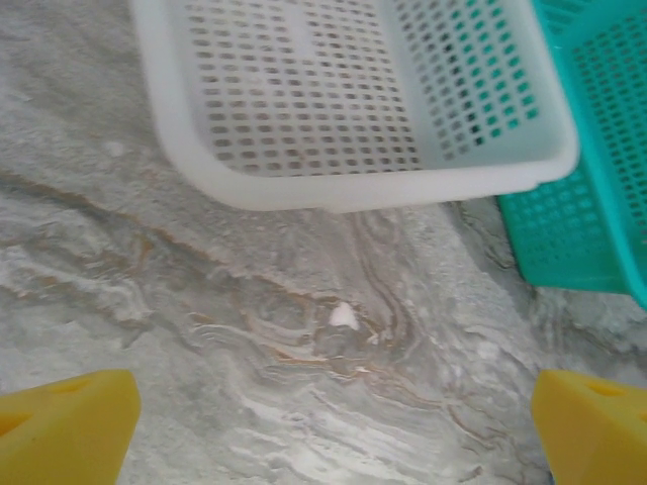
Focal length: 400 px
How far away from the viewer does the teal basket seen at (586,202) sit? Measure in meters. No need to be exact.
I'd say 0.28 meters.
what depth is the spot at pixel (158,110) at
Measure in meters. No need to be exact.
It's about 0.14 meters away.
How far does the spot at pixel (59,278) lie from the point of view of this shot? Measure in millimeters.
206 millimeters, roughly.
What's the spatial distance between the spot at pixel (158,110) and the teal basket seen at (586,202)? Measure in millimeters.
Straight line: 279 millimeters.
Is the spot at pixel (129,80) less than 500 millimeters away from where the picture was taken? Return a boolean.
true
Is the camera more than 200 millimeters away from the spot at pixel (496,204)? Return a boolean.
true
